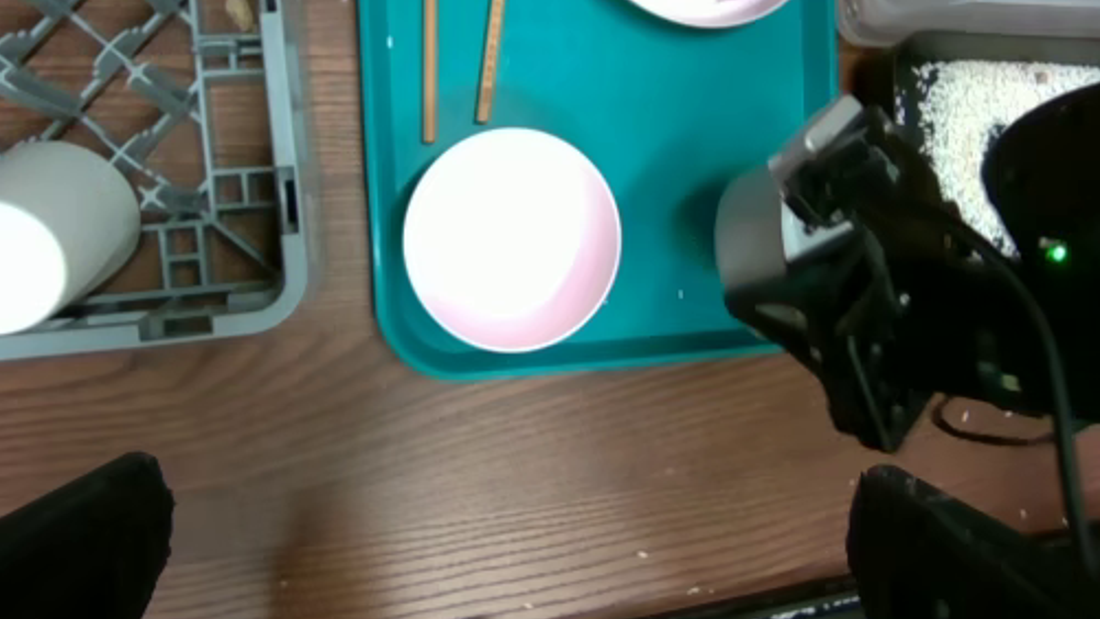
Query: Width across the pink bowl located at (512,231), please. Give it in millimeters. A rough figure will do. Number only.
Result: 119
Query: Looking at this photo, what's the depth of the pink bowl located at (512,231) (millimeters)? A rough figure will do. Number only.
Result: 412
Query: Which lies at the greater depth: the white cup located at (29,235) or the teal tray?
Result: teal tray
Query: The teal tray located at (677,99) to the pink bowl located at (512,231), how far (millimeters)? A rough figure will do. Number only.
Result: 140
